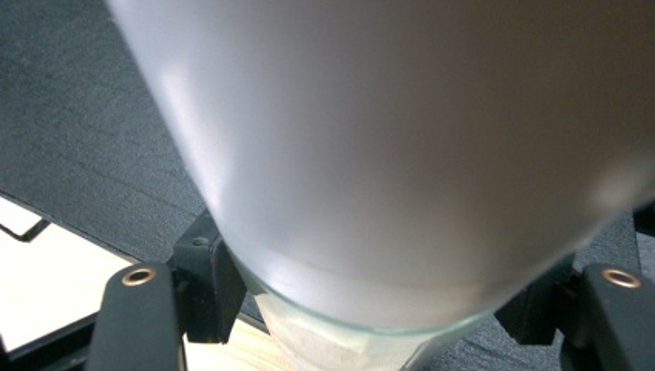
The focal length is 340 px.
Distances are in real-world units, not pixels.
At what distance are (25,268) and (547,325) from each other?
47.5cm

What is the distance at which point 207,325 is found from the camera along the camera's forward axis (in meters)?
0.08

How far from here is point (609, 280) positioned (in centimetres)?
6.5

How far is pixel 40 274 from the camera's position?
14.03 inches

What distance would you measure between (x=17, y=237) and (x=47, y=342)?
0.44 metres

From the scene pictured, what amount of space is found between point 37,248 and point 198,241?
42.4 cm

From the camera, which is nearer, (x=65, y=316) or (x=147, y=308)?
(x=147, y=308)

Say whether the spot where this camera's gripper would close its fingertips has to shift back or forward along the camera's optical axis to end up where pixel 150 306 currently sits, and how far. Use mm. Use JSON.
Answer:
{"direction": "back", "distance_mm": 53}

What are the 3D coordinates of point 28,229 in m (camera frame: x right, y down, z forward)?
(-0.345, 0.051, 0.385)

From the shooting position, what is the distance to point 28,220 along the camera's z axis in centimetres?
39.3

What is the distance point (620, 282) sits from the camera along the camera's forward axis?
6.4 cm

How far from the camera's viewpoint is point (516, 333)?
0.255 feet

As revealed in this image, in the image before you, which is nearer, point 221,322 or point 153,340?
point 153,340

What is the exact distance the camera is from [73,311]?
0.33 m

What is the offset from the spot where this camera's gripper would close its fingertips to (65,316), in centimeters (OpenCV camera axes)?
(-26.9, 12.4, 21.9)

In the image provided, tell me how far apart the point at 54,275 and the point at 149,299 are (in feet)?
1.31

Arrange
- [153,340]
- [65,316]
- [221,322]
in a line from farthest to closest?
[65,316], [221,322], [153,340]

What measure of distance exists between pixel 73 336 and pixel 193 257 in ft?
0.08

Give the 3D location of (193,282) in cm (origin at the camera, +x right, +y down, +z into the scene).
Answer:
(-3.0, 2.2, 7.5)

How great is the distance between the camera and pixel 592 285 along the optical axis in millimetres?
64

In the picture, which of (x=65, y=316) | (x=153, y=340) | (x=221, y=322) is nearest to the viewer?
(x=153, y=340)

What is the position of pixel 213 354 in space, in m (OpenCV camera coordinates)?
(-0.109, 0.163, 0.322)

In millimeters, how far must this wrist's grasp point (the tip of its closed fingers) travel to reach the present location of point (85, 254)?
385

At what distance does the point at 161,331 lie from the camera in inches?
2.16
